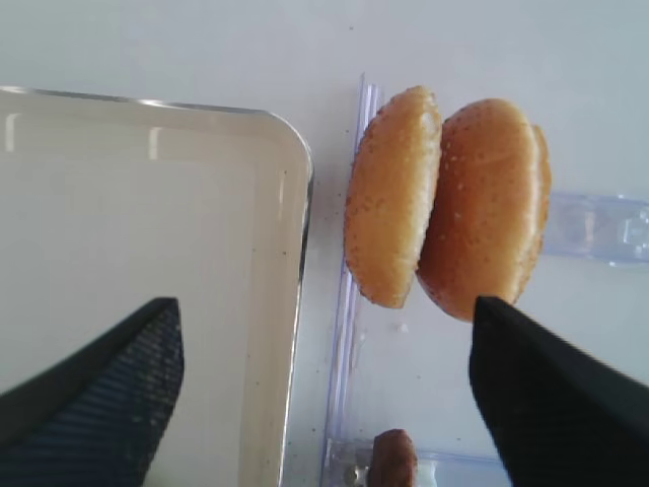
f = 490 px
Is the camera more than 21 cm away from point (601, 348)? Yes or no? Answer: yes
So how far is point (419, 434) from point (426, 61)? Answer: around 20.0 cm
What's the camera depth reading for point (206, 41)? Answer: around 25.9 cm
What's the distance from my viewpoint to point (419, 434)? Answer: around 27.2 cm
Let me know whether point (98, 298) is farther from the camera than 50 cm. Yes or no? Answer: no
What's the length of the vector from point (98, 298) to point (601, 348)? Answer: around 27.1 cm
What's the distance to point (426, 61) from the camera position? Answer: around 25.9 cm
